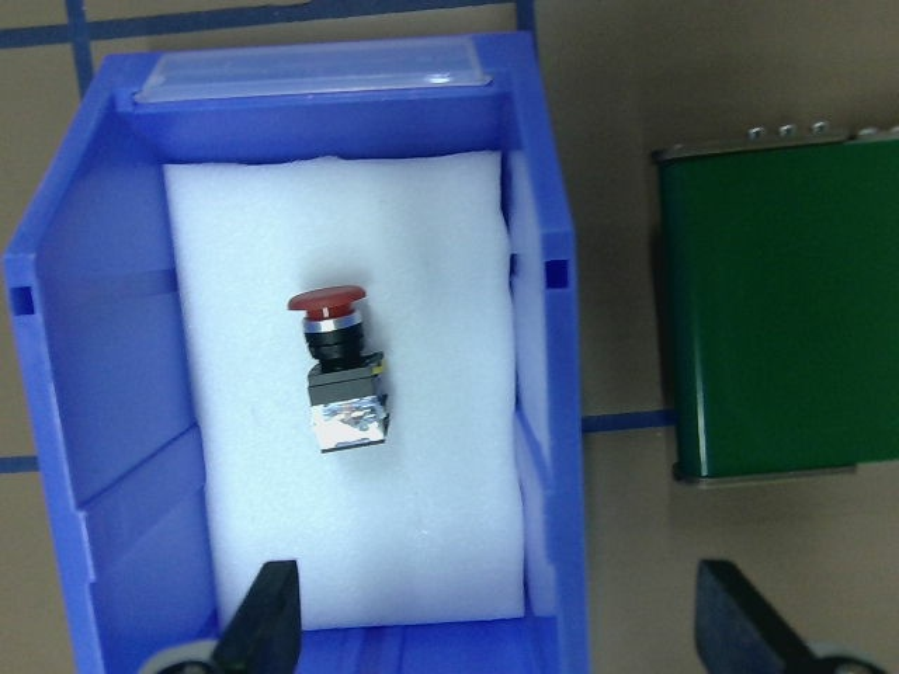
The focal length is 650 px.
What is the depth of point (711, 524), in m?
0.39
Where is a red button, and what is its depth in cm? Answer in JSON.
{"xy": [326, 302], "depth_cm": 30.2}
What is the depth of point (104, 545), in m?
0.26
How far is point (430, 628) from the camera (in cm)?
36.0
